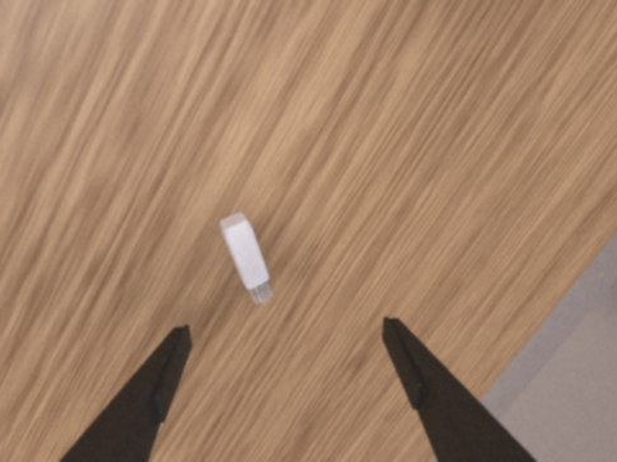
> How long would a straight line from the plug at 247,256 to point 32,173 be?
9.4 cm
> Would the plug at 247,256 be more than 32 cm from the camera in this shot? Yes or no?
no
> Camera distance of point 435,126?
21.7 cm
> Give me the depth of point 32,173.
12.1 cm
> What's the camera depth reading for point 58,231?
13.4 cm
